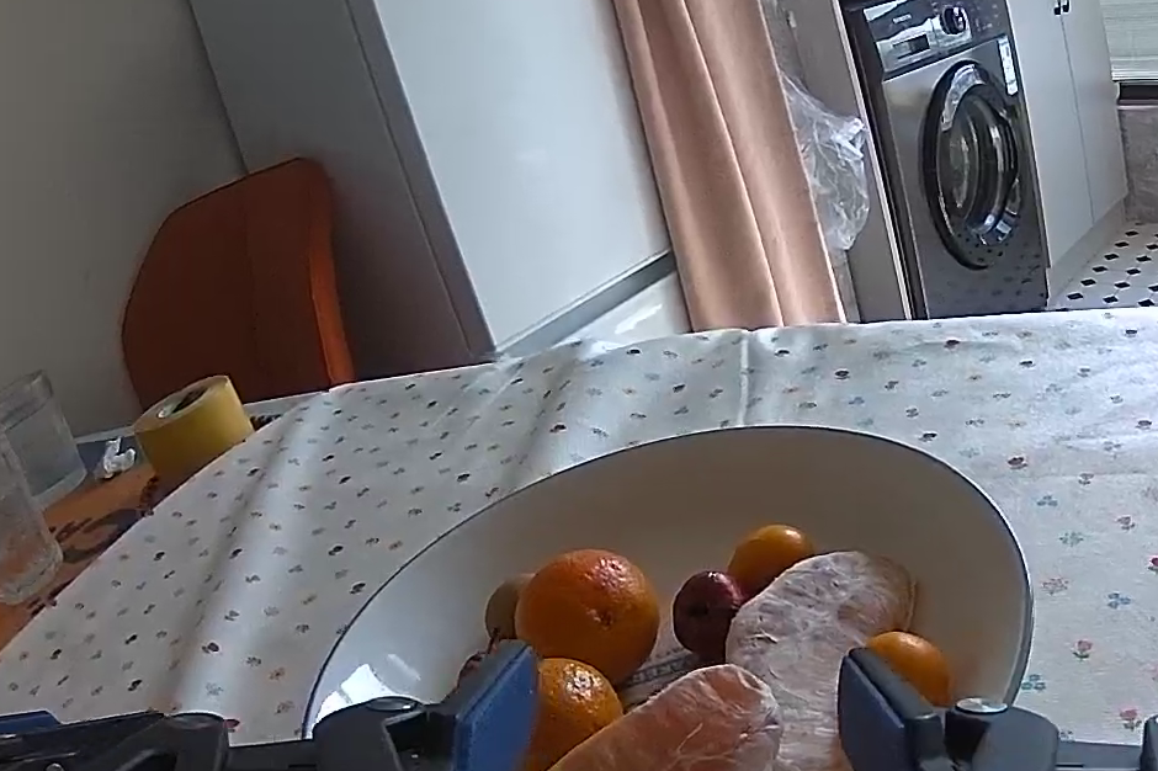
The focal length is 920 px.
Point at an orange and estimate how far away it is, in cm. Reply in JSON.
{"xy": [584, 605], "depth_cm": 25.9}
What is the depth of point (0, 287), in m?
1.05
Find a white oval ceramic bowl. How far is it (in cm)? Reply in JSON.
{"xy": [673, 504], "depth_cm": 32.1}
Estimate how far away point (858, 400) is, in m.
0.41
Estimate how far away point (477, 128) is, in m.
1.02
